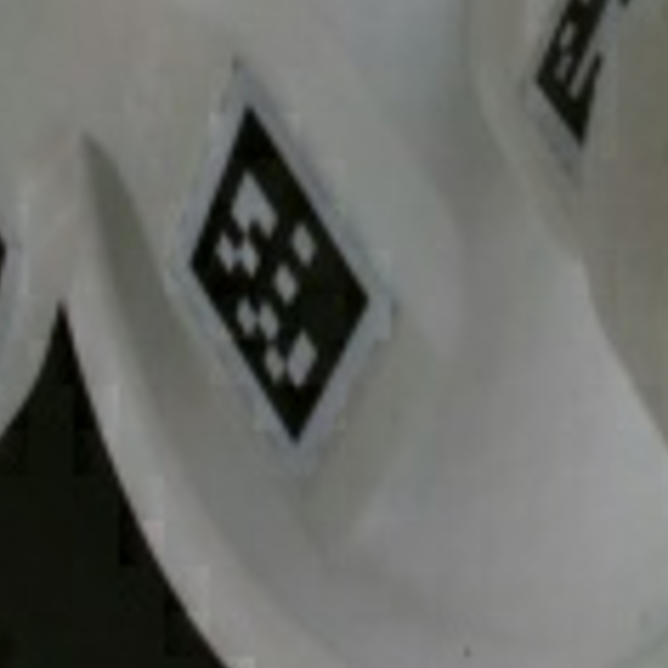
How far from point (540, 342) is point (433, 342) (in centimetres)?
9.3

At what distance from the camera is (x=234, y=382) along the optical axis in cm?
12.1

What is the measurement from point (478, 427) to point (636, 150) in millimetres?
89

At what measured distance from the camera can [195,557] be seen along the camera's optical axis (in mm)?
173

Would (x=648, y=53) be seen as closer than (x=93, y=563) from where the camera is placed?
Yes

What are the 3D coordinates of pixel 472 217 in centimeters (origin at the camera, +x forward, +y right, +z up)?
(18.2, 2.8, 1.3)

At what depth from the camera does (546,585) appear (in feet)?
0.679

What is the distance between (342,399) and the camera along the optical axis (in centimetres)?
11.2

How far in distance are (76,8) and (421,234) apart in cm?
4.8

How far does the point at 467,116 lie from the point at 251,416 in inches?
2.89

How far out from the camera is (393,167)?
0.350ft

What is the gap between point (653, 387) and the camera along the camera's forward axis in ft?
0.360

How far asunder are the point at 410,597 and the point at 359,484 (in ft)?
0.291

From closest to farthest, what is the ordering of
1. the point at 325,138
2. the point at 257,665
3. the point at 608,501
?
the point at 325,138 → the point at 257,665 → the point at 608,501

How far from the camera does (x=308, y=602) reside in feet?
0.618

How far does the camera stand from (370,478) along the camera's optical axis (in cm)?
11.4

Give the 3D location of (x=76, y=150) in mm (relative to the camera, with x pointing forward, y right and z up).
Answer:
(138, -40, 16)

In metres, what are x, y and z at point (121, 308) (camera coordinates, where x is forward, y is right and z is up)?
(0.164, -0.039, 0.003)

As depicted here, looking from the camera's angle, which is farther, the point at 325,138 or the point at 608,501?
the point at 608,501

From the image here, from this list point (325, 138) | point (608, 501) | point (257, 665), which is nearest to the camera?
point (325, 138)

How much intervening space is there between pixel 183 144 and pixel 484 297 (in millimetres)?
90

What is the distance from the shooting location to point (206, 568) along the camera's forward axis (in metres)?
0.175

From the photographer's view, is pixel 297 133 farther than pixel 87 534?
No
